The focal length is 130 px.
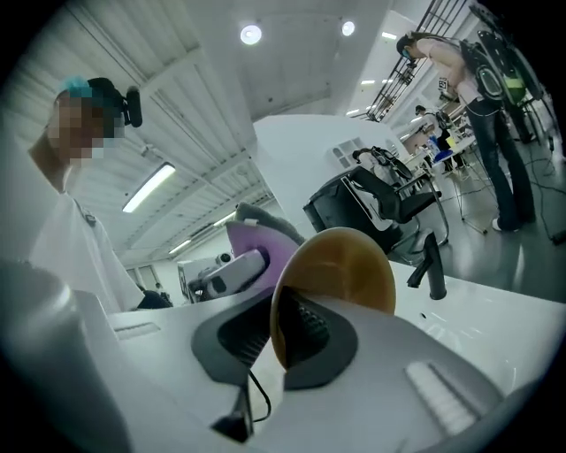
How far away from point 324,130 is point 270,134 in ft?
4.24

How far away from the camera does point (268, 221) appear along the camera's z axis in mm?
161

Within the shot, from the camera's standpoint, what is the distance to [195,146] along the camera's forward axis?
1.75 metres

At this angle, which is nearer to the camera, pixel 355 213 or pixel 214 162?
pixel 355 213

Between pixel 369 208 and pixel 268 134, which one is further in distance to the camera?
pixel 268 134

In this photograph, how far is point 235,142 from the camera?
2213 mm

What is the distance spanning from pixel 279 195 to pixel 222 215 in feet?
10.09

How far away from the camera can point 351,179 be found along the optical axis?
4.199 feet

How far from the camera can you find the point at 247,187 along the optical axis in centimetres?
408.9

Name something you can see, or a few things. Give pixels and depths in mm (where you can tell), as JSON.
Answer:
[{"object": "tap", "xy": [432, 264]}, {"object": "bowl", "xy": [340, 265]}, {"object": "cloth", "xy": [257, 244], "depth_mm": 142}]

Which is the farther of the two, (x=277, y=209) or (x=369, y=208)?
(x=277, y=209)

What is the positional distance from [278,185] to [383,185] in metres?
1.39

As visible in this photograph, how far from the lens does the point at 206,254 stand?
16.033 ft

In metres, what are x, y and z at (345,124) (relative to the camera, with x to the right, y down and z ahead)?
(1.670, -2.472, 2.743)

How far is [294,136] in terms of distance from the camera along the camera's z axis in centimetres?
276.7

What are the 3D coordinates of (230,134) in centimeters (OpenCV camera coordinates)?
(-82.8, -148.1, 197.0)

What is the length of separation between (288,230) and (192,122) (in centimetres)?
216.3

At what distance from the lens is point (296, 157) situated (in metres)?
2.68
